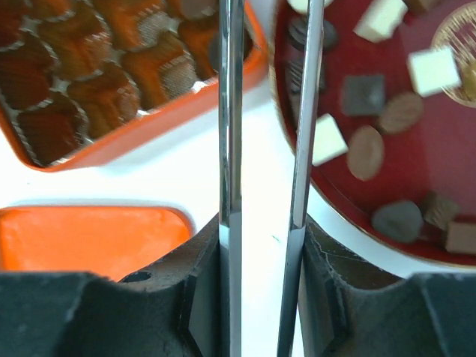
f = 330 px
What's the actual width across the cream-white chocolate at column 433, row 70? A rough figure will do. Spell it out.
three centimetres
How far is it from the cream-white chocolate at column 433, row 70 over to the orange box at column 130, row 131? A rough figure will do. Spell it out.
twenty-one centimetres
